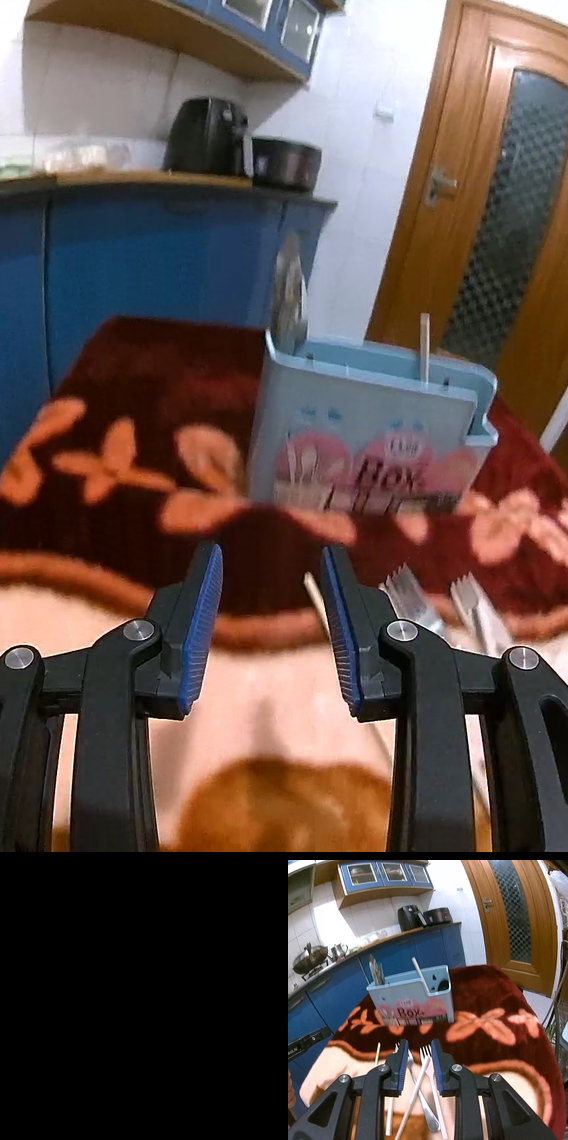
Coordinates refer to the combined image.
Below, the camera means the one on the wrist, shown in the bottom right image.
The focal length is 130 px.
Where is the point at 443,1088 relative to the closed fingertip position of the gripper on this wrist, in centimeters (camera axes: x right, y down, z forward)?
(1.8, 0.5, -6.2)

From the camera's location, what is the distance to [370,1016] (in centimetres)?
40.2

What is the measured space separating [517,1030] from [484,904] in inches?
56.04

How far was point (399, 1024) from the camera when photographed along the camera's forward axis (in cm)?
32.0

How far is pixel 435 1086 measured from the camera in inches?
6.66

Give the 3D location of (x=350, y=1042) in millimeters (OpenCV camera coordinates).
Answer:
(-208, 113, 300)

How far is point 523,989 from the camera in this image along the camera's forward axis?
4.054 ft

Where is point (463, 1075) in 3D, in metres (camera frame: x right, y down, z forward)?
(0.022, 0.045, 0.069)

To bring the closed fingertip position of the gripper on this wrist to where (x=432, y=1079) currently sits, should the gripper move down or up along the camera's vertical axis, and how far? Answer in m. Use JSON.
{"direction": "down", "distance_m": 0.077}

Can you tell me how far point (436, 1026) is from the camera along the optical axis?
28.6cm

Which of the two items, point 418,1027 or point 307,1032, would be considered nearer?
point 418,1027

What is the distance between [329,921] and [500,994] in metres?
1.402

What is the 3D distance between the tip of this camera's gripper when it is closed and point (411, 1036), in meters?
0.156

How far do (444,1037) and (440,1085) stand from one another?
18.8cm

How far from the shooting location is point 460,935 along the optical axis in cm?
144.3

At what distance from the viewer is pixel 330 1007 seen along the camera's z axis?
0.623 m

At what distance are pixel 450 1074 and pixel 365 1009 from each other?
1.420 feet

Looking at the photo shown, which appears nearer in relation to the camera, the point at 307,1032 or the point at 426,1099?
the point at 426,1099

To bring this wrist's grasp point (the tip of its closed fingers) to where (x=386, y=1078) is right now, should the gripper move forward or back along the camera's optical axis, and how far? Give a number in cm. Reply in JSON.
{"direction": "back", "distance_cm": 5.8}

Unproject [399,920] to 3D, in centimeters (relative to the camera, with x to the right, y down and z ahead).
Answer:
(-27.7, -83.5, 117.4)

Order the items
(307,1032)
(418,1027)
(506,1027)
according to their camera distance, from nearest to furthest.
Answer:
(506,1027) < (418,1027) < (307,1032)

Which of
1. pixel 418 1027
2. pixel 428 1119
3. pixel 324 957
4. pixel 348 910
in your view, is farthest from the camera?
pixel 348 910

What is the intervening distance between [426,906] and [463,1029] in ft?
5.967

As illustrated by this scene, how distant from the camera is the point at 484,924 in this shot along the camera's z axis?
118.4 cm

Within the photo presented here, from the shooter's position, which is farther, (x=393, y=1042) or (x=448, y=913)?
(x=448, y=913)

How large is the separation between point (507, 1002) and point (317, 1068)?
0.545 m

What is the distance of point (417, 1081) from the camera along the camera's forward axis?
0.180 m
